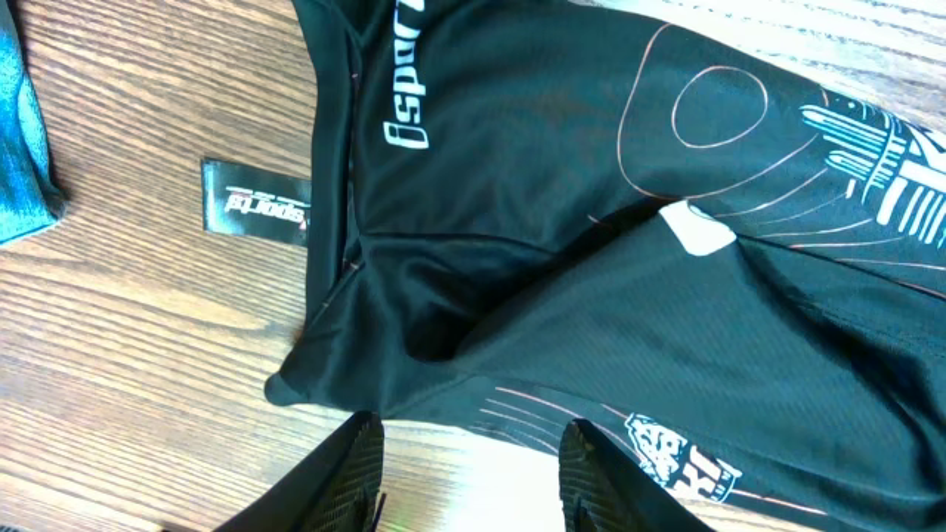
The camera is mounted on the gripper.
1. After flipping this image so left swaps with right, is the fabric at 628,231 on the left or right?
left
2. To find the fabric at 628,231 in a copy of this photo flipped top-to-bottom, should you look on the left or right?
right
